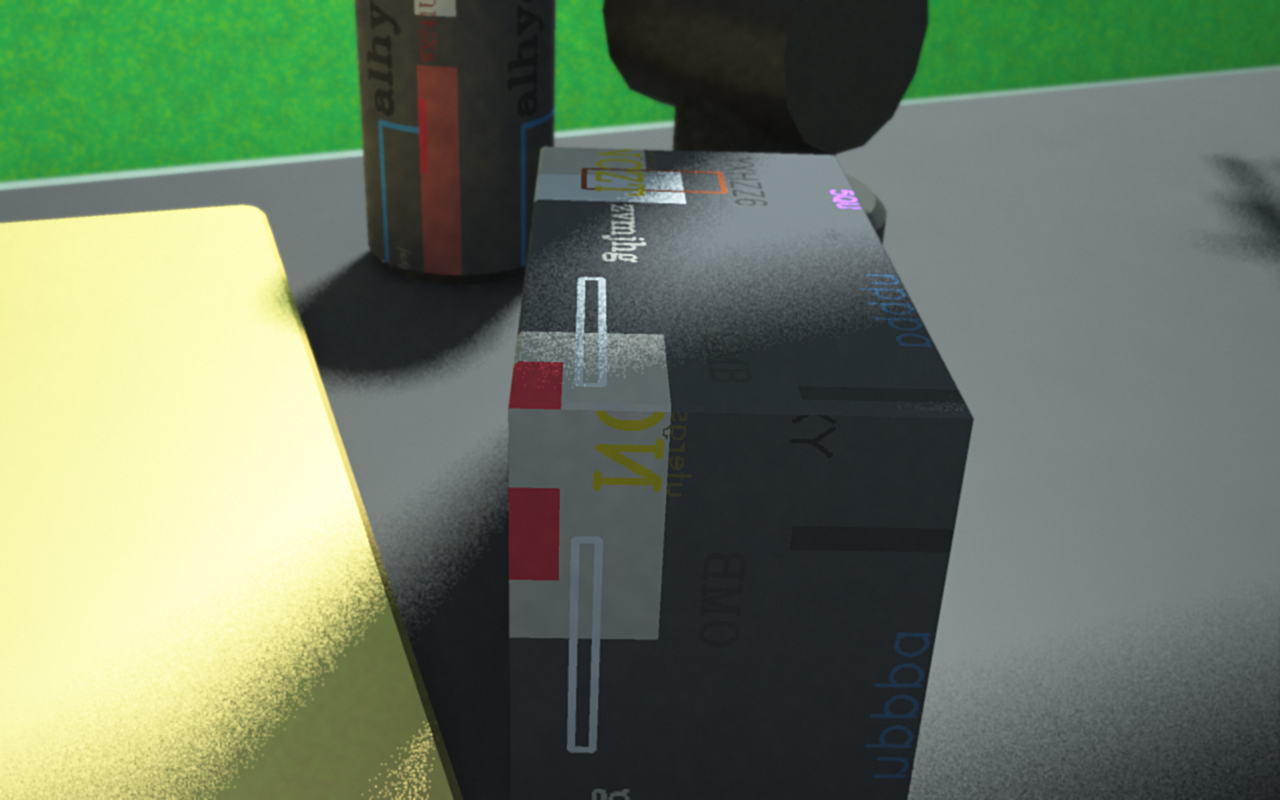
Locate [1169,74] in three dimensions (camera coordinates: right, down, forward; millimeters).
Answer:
(1826, -1122, 4641)

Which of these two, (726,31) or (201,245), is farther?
(201,245)

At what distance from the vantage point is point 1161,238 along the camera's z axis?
0.521 m

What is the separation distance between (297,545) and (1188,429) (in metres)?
0.247

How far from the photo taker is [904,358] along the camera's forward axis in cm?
22.0

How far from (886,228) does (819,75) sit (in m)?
0.142

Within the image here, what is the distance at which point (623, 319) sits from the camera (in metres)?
0.229

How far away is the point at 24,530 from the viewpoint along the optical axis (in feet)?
0.954

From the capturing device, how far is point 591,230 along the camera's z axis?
0.875 feet

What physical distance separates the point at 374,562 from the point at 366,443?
7.5 centimetres

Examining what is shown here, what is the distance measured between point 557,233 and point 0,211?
0.322 m

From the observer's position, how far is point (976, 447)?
0.366 m

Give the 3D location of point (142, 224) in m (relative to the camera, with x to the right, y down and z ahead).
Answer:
(-0.169, -0.060, 0.457)

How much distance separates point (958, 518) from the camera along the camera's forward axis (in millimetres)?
333

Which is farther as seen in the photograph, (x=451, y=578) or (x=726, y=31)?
(x=726, y=31)

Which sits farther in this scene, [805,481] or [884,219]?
[884,219]

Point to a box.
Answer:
(721, 486)

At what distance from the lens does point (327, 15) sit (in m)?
3.344
